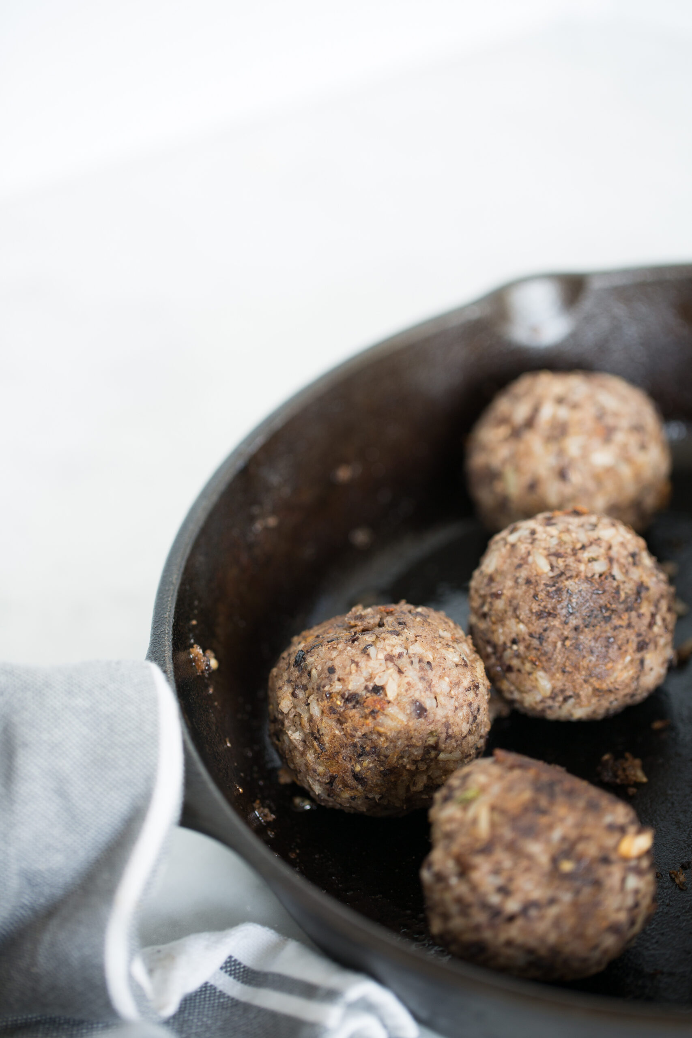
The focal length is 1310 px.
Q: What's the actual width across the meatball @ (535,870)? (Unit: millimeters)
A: Probably around 44 mm.
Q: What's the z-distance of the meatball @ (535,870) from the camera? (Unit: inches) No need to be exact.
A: Approximately 9 in.
